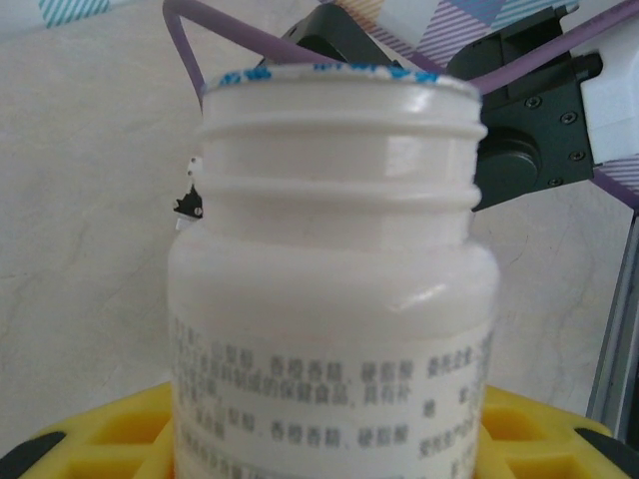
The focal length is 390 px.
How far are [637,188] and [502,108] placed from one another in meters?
0.577

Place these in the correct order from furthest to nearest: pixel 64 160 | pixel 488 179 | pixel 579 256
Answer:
pixel 579 256 > pixel 64 160 > pixel 488 179

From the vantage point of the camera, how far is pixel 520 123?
18.6cm

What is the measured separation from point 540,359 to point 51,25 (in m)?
0.657

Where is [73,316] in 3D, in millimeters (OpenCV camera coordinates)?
(-183, 58, 296)

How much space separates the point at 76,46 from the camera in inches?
17.82

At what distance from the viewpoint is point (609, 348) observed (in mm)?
405

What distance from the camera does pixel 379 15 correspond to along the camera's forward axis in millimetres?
673

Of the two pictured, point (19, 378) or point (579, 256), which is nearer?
point (19, 378)

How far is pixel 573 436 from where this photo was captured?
0.060 meters

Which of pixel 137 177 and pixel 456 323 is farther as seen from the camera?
pixel 137 177

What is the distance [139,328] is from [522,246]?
412mm

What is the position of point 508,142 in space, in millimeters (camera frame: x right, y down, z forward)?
(95, -48, 190)

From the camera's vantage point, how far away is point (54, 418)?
0.259m

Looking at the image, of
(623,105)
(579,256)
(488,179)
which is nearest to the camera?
(623,105)

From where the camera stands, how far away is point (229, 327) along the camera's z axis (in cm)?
5.0

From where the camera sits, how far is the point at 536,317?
1.320 feet

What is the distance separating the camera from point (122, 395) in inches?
10.84

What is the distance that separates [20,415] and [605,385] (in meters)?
0.495

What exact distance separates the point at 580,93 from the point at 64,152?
41.0 cm

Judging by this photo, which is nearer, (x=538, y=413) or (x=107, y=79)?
(x=538, y=413)

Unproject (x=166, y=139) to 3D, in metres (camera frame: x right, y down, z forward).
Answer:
(-0.155, -0.107, 0.411)

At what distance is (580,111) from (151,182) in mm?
344
